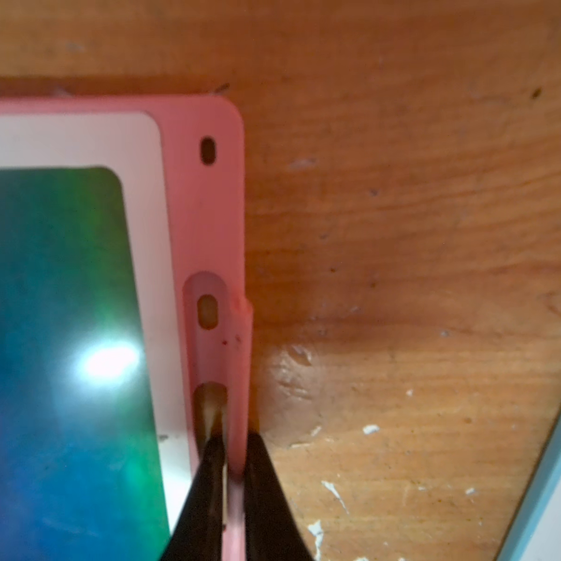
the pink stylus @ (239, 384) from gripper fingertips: 3cm
